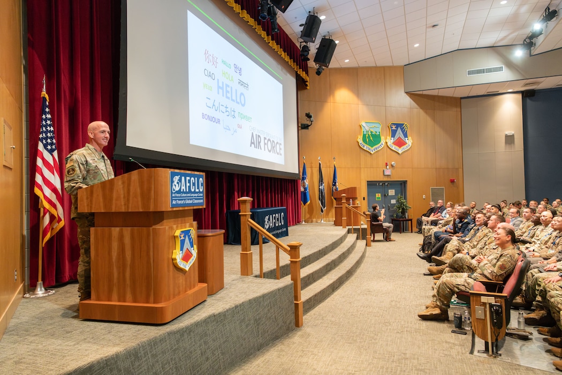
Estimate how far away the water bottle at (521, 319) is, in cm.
337.7
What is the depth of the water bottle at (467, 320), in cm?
352.7
